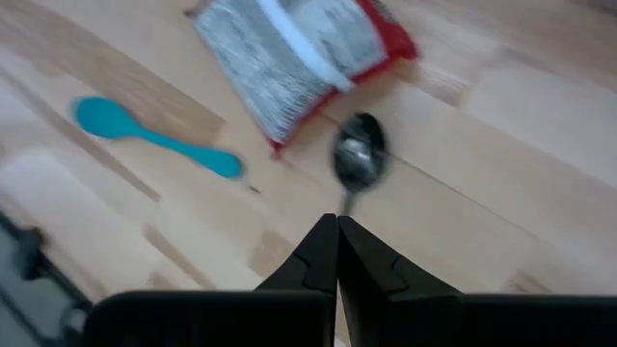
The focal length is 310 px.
At what distance from the camera does pixel [513, 270] appear? No need to be exact. Use a full sentence.

Measured from the camera, pixel [513, 270] is 19 cm away.

the depth at pixel [25, 187]? No need to be exact. Use a full sentence.

The distance from the camera to pixel [25, 187] is 34 cm.

Would you say pixel [602, 275] sits under 30 cm away from the camera?

Yes

How far are pixel [120, 34] and pixel [513, 270] from each other? No need to be exact. Use a full sentence.

The straight-line distance between pixel [120, 34] and pixel [513, 270] is 37 cm.

please estimate depth for pixel [173, 149]
No need to be exact. Use a full sentence.

In camera coordinates, pixel [173, 149] has a depth of 27 cm.

